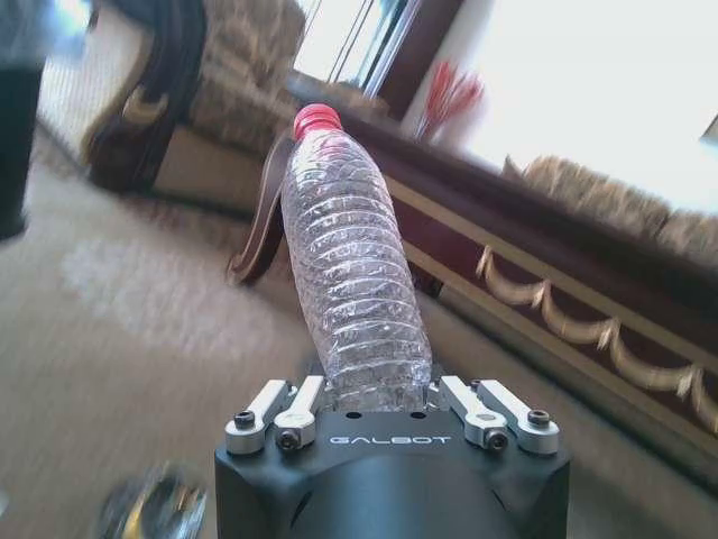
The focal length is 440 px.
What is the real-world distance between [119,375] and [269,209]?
1.849ft

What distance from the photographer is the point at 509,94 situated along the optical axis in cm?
288.5

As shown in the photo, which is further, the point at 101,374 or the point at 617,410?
the point at 617,410

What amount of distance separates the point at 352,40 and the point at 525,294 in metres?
3.104

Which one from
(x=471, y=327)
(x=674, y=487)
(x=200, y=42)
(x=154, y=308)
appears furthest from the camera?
(x=471, y=327)

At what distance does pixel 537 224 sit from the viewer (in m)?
0.696

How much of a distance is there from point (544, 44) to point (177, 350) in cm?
300.3

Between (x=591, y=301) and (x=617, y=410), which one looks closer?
(x=591, y=301)

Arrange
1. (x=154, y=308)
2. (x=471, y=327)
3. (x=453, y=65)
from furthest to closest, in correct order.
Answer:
1. (x=453, y=65)
2. (x=471, y=327)
3. (x=154, y=308)

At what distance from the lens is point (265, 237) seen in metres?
1.089

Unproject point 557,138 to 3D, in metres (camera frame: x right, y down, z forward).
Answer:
(1.260, -0.832, 2.688)

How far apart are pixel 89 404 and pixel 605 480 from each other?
120.3 cm

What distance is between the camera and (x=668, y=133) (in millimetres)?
2354

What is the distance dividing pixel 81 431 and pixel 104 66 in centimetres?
112.2

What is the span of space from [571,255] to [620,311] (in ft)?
0.347

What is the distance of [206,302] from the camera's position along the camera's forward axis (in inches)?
37.94

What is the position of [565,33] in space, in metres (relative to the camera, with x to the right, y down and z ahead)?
(1.331, -1.501, 2.709)

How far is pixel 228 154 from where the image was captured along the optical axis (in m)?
1.492

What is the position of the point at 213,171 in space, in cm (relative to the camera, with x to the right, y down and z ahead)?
(-47.1, -34.6, 148.4)

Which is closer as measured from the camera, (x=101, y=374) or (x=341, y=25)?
(x=101, y=374)

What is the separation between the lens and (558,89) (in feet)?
8.891

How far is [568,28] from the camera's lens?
2.702 meters

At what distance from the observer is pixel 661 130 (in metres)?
2.375
